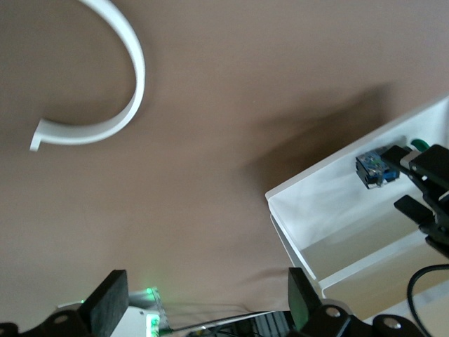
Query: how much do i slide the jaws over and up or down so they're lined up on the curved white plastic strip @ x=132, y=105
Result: 3.7 inches left and 4.8 inches up should do it.
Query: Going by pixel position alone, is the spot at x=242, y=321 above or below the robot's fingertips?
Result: The spot at x=242, y=321 appears below the robot's fingertips in the photo.
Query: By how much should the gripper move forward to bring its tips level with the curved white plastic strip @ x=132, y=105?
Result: That'd be 5.7 inches.
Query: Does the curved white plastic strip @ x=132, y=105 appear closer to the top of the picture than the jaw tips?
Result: Yes.
